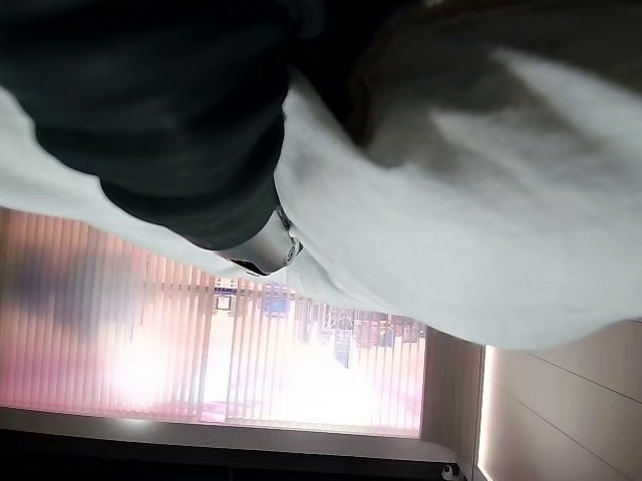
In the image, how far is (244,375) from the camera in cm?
177.9

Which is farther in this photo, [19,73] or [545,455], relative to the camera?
[545,455]

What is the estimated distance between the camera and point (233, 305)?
5.870ft

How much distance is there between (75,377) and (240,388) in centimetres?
91.6

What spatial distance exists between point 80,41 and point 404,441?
2.026 m

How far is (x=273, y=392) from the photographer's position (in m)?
1.779

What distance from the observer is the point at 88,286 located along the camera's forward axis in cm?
177.6

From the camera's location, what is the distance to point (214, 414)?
177.1cm

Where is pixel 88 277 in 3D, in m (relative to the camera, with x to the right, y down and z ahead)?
(-1.211, 0.116, 1.775)

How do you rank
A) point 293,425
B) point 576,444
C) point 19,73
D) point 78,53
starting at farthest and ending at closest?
point 293,425 → point 576,444 → point 19,73 → point 78,53

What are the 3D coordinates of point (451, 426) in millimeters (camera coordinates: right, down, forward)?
(783, 916, 1714)

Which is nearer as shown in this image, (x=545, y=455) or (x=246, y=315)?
(x=545, y=455)

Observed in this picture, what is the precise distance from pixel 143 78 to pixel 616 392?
154.7cm

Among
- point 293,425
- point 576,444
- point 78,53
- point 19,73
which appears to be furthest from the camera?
point 293,425

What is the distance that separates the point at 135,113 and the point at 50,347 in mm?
2250

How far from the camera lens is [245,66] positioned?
0.250 ft

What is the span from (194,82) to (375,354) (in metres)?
1.857

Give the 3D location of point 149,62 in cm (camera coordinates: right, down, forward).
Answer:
(-3.7, -4.6, 7.5)

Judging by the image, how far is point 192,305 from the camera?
1.781 metres

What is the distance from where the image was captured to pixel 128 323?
177.5 cm

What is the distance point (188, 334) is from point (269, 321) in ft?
1.503

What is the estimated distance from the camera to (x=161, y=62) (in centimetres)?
7.6

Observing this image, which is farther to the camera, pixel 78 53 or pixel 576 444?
pixel 576 444
